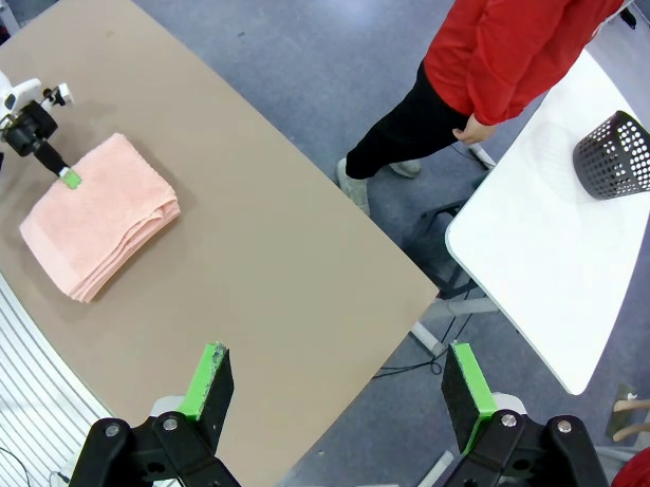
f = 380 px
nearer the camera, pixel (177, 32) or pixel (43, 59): pixel (43, 59)
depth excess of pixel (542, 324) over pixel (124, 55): 114 mm
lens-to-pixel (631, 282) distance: 2136 mm
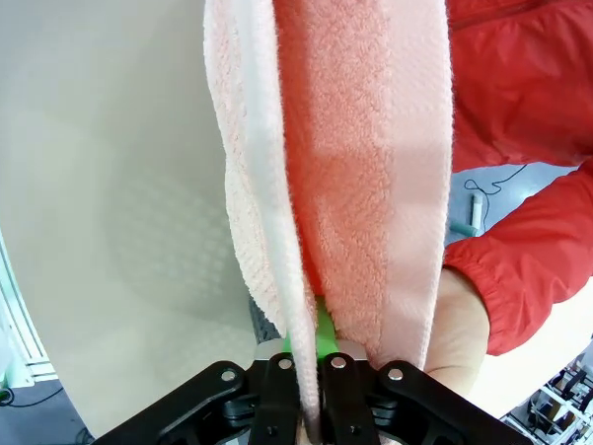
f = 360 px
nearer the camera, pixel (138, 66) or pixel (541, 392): pixel (138, 66)
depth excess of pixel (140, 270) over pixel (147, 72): 64 mm
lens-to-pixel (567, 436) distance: 2418 mm
